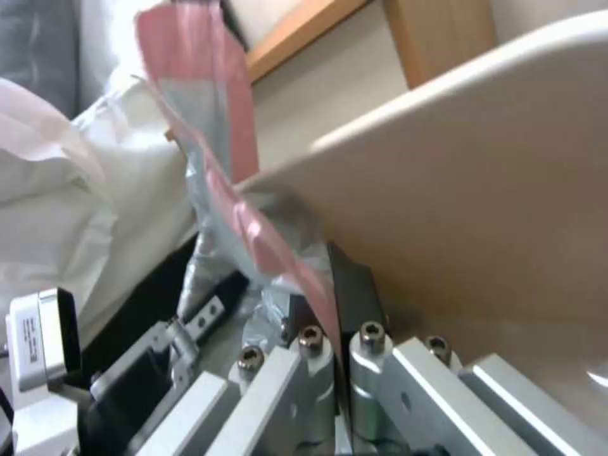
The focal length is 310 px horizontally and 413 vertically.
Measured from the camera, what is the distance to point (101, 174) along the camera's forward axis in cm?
40.4

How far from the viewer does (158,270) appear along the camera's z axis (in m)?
0.515

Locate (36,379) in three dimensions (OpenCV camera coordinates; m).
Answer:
(-0.149, 0.063, 0.170)

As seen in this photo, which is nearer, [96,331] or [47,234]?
[47,234]

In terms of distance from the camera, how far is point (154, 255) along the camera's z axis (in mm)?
513

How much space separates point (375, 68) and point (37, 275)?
42.9 cm

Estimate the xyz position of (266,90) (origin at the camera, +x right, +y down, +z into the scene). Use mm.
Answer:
(-41, -115, 339)

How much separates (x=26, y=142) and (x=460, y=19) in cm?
49.9

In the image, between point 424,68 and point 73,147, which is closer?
point 424,68

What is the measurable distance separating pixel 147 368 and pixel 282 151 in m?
0.248

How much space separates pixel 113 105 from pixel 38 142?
18.6cm

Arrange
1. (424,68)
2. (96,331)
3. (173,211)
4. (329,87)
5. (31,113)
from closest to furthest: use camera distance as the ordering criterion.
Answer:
(424,68)
(329,87)
(31,113)
(96,331)
(173,211)

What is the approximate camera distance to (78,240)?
0.401 metres

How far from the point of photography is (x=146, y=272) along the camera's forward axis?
0.500 meters

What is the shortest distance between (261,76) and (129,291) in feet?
1.093

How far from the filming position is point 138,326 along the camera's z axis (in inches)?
19.12

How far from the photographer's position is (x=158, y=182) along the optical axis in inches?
20.68

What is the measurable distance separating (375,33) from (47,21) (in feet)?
1.943

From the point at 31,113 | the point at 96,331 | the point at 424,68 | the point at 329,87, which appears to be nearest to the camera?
the point at 424,68

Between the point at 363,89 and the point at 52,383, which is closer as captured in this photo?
the point at 52,383

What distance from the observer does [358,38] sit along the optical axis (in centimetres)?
26.4

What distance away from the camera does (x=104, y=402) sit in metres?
0.166

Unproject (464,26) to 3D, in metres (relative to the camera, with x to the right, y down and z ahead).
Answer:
(0.191, -0.182, 0.366)
